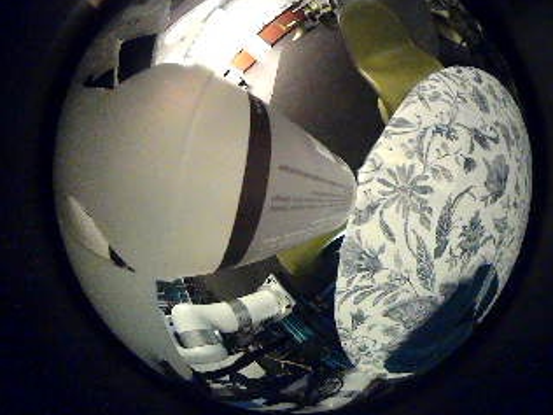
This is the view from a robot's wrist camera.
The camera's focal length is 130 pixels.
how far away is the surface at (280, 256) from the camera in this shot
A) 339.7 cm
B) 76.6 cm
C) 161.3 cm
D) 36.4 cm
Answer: B)
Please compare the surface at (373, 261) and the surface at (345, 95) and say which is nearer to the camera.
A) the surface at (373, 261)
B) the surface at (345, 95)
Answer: A)
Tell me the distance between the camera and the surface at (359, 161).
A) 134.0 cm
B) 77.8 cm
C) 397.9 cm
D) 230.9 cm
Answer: B)
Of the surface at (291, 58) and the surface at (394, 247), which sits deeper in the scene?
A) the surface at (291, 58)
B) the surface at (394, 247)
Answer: A)
